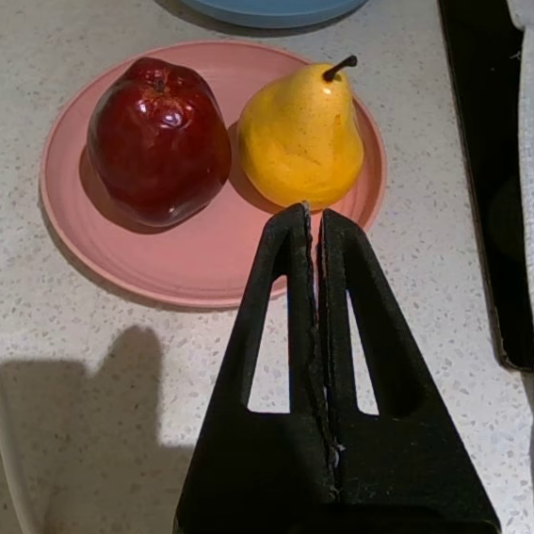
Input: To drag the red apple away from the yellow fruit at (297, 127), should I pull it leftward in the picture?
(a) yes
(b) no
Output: a
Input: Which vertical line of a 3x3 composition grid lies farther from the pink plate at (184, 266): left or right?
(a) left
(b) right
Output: b
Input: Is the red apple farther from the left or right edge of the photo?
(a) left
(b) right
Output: b
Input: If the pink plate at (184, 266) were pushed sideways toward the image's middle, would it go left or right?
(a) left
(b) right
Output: b
